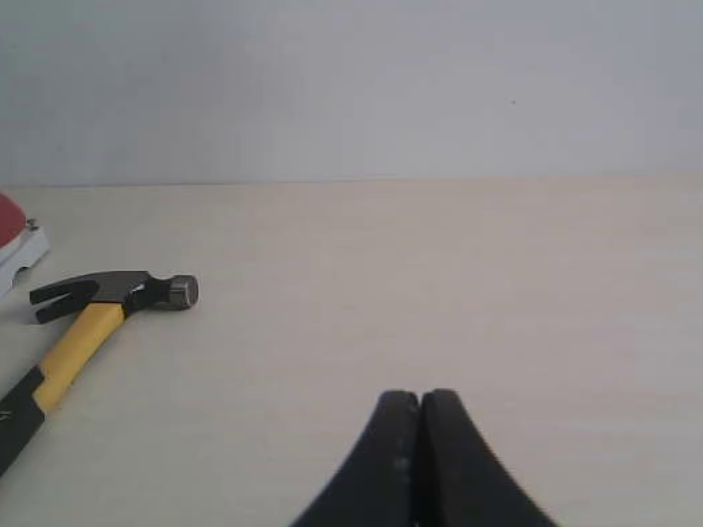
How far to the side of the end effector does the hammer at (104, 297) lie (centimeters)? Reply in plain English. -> To be in line with the hammer at (104, 297), the fingertips should slide 21.6 cm left.
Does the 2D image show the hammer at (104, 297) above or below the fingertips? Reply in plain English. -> In the 2D image, the hammer at (104, 297) is above the fingertips.
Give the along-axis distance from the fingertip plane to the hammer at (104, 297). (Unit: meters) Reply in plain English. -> Looking down the gripper's axis, the fingertips are behind the hammer at (104, 297) by 0.334 m.
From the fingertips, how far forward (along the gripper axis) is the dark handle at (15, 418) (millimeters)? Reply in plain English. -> Measured along the approach axis, the fingertips are short of the dark handle at (15, 418) by 221 mm.
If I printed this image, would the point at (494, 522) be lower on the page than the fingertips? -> Yes.
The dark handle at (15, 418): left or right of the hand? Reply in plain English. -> Relative to the gripper, the dark handle at (15, 418) is on the left.
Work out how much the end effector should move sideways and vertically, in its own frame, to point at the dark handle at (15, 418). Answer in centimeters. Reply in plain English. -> To line the gripper up with the dark handle at (15, 418) in its own frame, it should move 22.1 cm left and 14.5 cm down.
